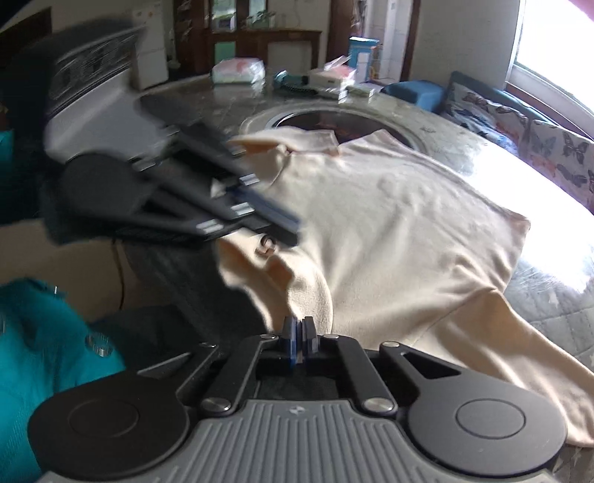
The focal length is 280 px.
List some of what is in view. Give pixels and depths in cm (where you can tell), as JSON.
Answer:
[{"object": "teal sleeve", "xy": [37, 334]}, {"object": "shirt", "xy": [390, 223], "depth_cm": 26.8}]

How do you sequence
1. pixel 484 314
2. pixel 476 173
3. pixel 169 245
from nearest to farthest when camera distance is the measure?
pixel 169 245 < pixel 484 314 < pixel 476 173

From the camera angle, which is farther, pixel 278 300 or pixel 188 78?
pixel 188 78

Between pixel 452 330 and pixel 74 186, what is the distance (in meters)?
0.257

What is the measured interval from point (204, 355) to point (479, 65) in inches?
93.11

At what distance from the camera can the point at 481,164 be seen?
409 millimetres

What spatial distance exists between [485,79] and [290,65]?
5.963 feet

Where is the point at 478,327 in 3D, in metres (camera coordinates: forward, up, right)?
(0.183, -0.057, 0.147)

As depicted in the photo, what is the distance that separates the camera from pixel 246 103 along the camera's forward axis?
0.516 meters

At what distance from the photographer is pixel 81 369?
0.143 metres

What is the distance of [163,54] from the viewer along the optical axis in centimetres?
298.5

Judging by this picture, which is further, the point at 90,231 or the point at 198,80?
the point at 198,80

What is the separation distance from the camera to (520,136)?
1.272m

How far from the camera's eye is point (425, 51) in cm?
154.9

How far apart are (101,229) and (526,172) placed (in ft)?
2.279

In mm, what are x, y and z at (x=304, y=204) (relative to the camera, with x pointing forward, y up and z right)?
(272, 53, 8)

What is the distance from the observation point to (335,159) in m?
0.348

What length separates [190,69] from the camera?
343.1 cm
